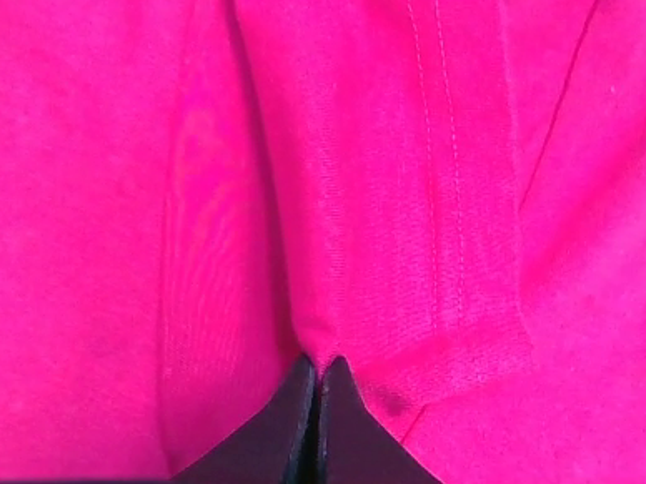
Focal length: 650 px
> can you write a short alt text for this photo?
a dark two-fingered gripper pinches a fold of bright pink fabric.
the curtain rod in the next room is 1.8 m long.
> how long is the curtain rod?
the curtain rod is 1.8 m long.
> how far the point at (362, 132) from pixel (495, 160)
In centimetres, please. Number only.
4
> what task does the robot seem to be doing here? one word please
folding
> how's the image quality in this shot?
it's bright and a little soft, with very saturated color and some fine detail washed out.
